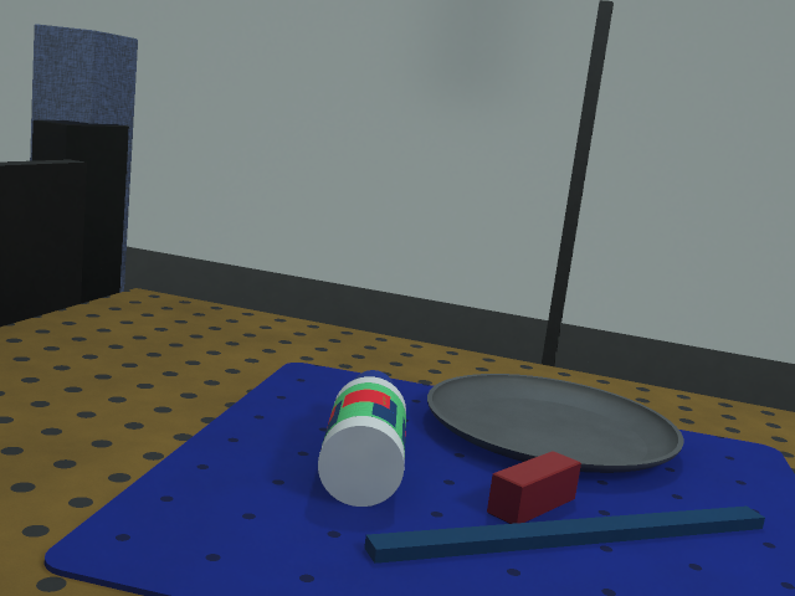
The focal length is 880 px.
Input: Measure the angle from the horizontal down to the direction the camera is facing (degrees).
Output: 12
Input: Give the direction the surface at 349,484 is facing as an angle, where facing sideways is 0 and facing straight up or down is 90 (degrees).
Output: 0
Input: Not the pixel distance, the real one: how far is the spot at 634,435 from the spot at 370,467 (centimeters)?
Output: 23.9
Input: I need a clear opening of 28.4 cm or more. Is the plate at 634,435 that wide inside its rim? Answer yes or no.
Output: No.
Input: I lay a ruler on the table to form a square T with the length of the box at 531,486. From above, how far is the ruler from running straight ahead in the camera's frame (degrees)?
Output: 47
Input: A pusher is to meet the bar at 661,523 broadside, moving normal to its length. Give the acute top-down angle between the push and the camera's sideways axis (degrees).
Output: 67
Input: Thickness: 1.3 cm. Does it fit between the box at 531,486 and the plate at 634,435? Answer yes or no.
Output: No.
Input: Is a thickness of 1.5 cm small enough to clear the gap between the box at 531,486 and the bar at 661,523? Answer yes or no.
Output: No.
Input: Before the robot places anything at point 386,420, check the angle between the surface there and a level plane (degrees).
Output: 29
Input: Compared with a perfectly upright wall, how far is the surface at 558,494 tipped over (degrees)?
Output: 0
